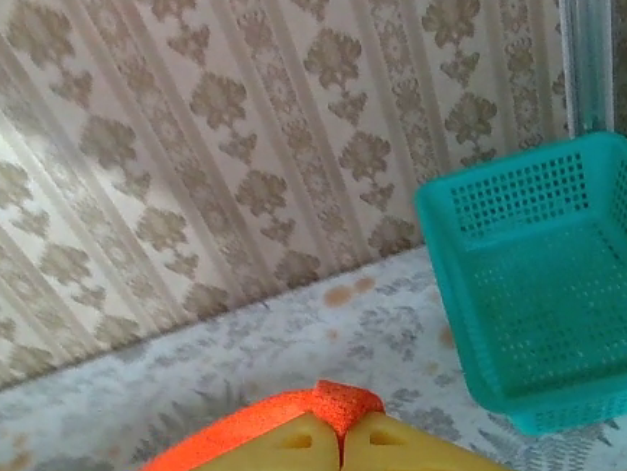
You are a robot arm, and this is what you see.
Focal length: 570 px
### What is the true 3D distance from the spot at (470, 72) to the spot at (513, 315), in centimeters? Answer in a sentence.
The direct distance between the spot at (470, 72) and the spot at (513, 315) works out to 29.1 cm.

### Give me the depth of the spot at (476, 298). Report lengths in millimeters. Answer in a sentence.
From the viewpoint of this photo, the spot at (476, 298) is 676 mm away.

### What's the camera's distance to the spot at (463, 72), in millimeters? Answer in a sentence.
The z-distance from the camera to the spot at (463, 72) is 666 mm.

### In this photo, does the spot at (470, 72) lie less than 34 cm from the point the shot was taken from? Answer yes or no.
No

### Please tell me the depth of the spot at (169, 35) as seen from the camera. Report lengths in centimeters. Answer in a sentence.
From where the picture was taken, the spot at (169, 35) is about 60.7 cm away.

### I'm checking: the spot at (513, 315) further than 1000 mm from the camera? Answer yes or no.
No

